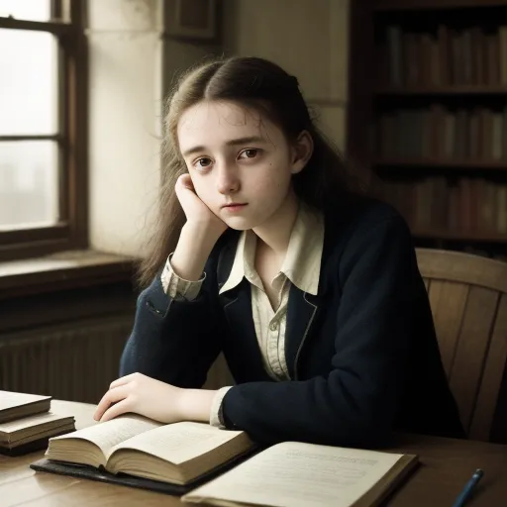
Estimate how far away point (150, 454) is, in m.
1.88
